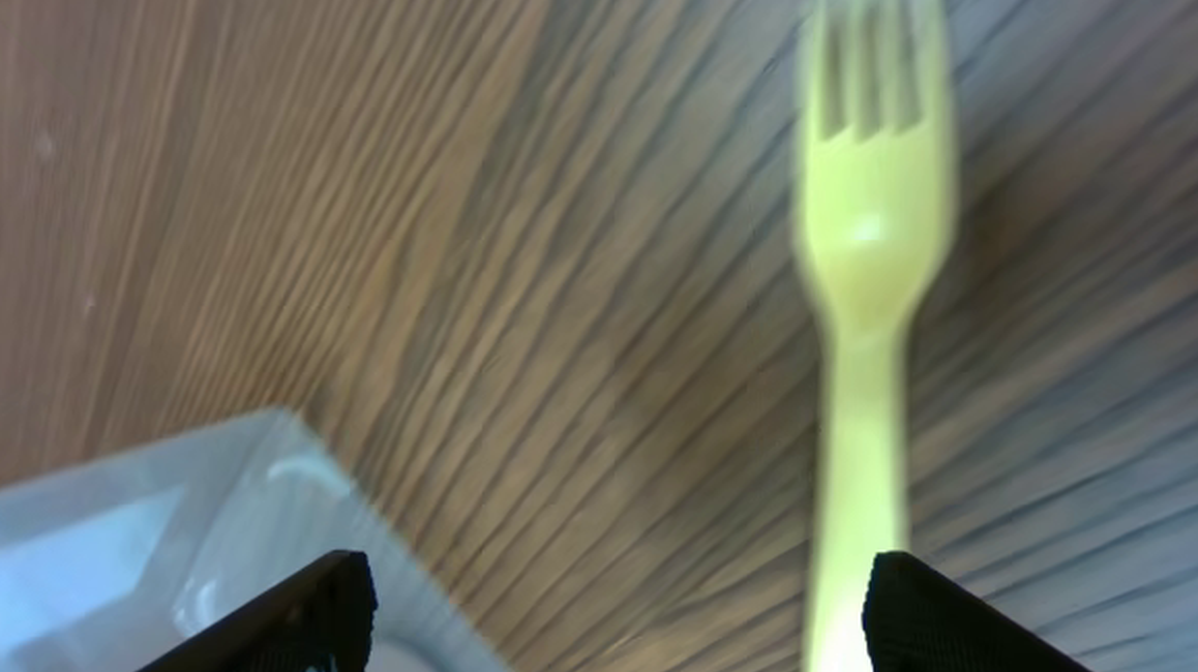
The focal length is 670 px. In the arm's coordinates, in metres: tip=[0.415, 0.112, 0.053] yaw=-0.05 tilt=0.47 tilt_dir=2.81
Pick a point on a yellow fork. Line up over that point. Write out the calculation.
Yellow fork: pixel (874, 232)
Going straight down, the gripper lands at: (734, 425)
Error right in the picture ≈ 0.025 m
Error up in the picture ≈ 0.044 m
Picture right, in the arm's axes = (cos(yaw), sin(yaw)) = (cos(-0.05), sin(-0.05)) = (0.999, -0.050)
Picture up, in the arm's axes = (-sin(yaw), cos(yaw)) = (0.050, 0.999)
Move = error right × picture right + error up × picture up = 0.025 × (0.999, -0.050) + 0.044 × (0.050, 0.999) = (0.027, 0.043) m
New position = tip + move = (0.415, 0.112) + (0.027, 0.043) = (0.442, 0.155) m
Length of the move = √(0.027² + 0.043²) = 0.051 m
Lined up already (within 0.02 m)? 0.051 ≥ 0.02, so no
